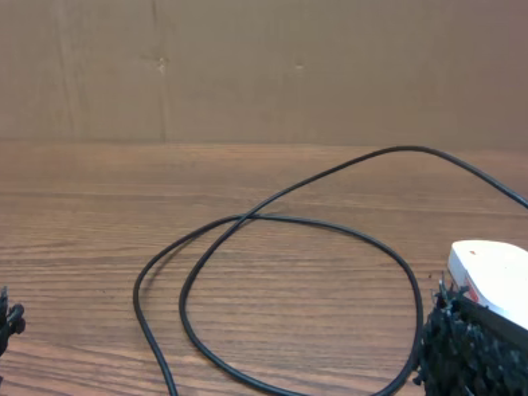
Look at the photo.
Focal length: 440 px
Is the socket at pixel (513, 282) on the left or right of the gripper as seen in the photo?
Options: right | left
Answer: right
How far ahead of your fingertips is the socket at pixel (513, 282), counting only the way the gripper faces?
Options: 1380 mm | 666 mm | 155 mm | 322 mm
Answer: 155 mm
